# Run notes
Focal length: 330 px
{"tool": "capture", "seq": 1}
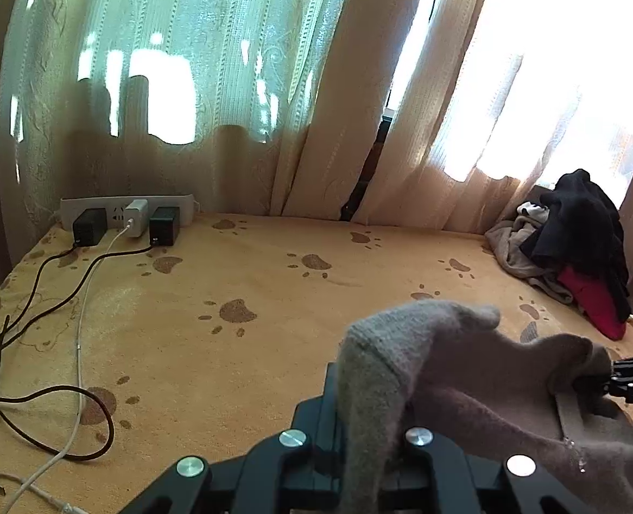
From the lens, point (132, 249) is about 44 centimetres away.
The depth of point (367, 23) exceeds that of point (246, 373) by 13 centimetres.
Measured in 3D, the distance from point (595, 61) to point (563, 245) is 45 centimetres.
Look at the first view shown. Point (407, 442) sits 7 centimetres from the camera.
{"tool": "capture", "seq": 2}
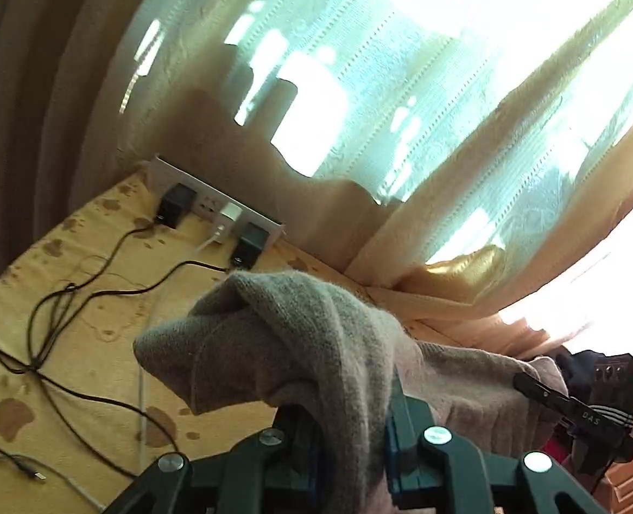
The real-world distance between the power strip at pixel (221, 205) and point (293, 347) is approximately 46 centimetres.
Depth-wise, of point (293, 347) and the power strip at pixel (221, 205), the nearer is point (293, 347).
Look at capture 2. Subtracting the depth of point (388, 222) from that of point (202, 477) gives -48 centimetres.
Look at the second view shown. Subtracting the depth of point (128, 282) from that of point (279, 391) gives -26 centimetres.
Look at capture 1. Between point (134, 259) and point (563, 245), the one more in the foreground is point (134, 259).
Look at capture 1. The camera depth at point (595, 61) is 44 centimetres.
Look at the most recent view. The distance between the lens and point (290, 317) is 9 centimetres.
